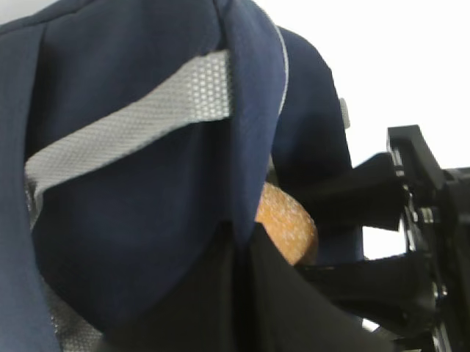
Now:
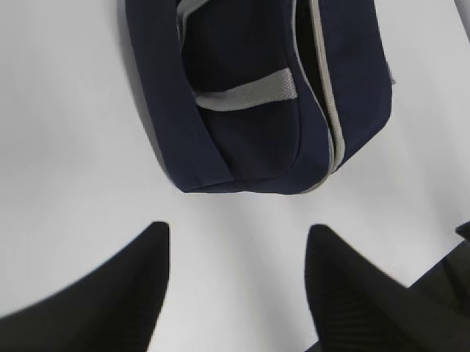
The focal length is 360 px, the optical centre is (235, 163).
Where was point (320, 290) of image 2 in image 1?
on the gripper
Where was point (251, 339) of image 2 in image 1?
out of view
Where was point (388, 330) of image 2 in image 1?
on the gripper
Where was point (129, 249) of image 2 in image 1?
on the gripper
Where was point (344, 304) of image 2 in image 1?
on the gripper
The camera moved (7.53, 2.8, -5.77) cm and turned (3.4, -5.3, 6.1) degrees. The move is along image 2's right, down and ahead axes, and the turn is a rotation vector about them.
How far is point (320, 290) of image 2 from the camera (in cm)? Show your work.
Same point in image 1: it moves with the camera, so can't triangulate
Estimated depth: about 10.4 cm
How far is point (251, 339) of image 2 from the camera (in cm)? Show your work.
Same point in image 1: out of view, so can't triangulate
Estimated depth: about 43.8 cm
